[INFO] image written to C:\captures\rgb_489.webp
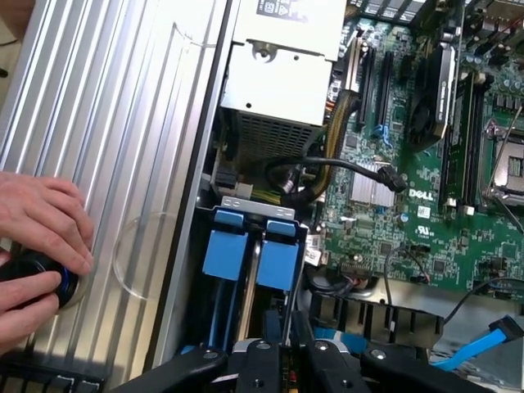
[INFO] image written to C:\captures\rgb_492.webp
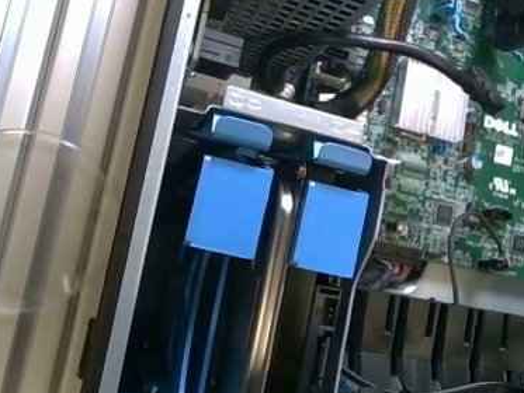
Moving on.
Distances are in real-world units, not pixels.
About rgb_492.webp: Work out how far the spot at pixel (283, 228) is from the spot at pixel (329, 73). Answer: 15.9 cm
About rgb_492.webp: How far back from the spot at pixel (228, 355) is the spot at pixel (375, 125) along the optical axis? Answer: 14.8 cm
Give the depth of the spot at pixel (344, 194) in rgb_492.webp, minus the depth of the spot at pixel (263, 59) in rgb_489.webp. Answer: -3.2 cm
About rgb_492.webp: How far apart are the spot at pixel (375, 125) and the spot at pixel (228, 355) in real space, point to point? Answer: 19.1 cm
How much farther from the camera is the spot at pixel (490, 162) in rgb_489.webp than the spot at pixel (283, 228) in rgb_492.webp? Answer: 18.6 cm
